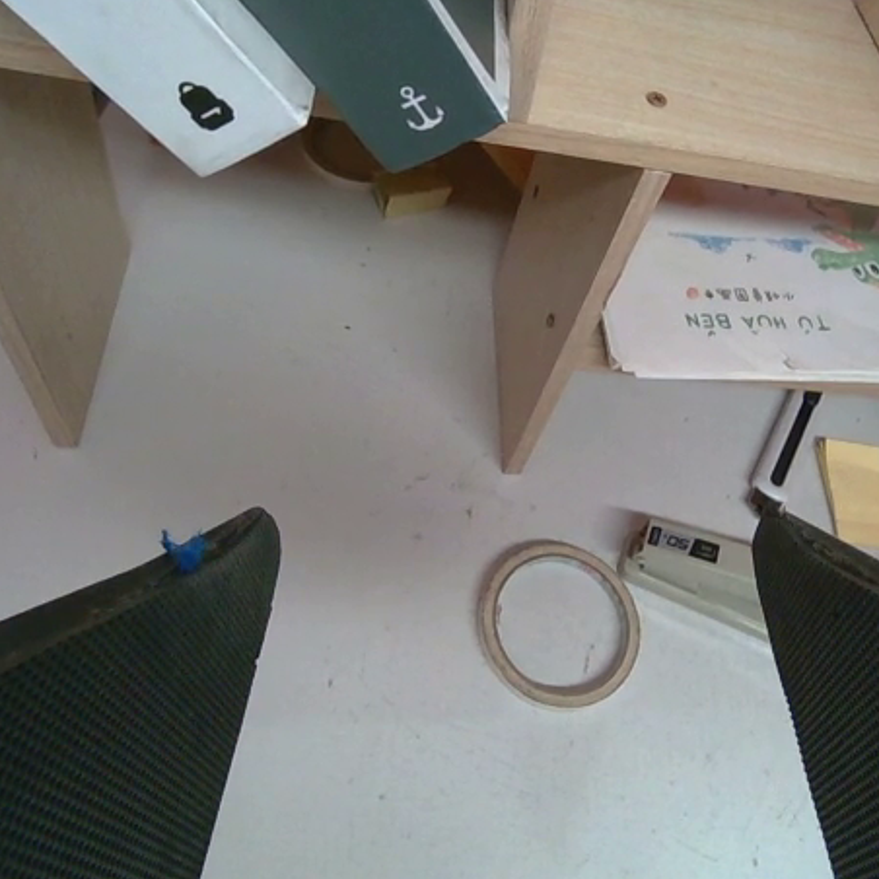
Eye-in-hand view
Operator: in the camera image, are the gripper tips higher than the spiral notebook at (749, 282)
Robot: No.
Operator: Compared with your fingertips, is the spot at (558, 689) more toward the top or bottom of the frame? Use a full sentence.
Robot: The spot at (558, 689) is nearer the bottom of the frame than the fingertips.
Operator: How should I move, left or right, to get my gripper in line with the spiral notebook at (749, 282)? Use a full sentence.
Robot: Measured against the claw, the spiral notebook at (749, 282) lies right.
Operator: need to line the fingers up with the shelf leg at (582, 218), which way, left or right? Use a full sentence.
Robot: In the photo, the shelf leg at (582, 218) is found to the right of the gripper.
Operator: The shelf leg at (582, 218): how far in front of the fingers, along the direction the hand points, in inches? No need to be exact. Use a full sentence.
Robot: The forward distance from the fingertips along the gripper's pointing direction to the shelf leg at (582, 218) is 9 inches.
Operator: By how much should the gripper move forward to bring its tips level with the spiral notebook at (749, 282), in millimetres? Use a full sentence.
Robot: Depth-wise, along the approach, the spiral notebook at (749, 282) lies in front of the fingers by 244 millimetres.
